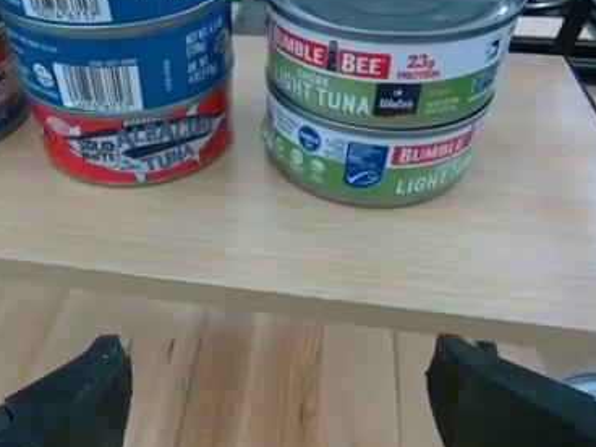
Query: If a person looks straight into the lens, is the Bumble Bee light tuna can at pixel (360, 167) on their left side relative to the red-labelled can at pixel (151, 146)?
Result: yes
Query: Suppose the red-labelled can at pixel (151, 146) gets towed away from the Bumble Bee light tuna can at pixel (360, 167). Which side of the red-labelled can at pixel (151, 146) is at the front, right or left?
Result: left
